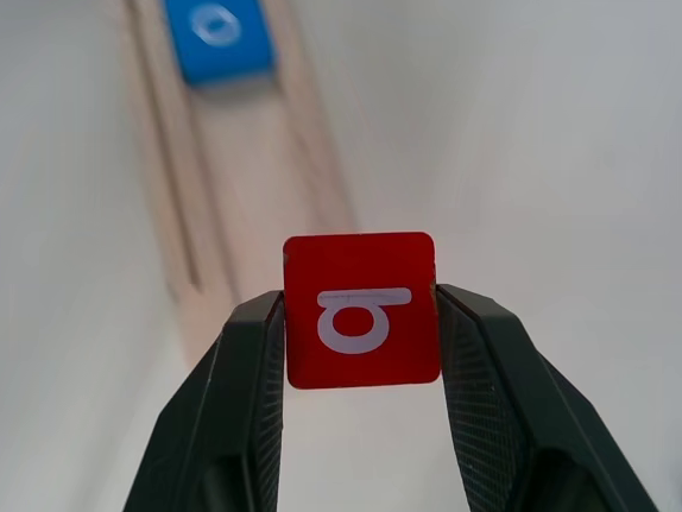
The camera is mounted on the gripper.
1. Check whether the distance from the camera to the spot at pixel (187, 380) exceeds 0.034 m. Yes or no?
yes
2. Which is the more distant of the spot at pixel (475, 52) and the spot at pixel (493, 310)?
the spot at pixel (475, 52)
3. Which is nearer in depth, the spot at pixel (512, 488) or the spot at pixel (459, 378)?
the spot at pixel (512, 488)
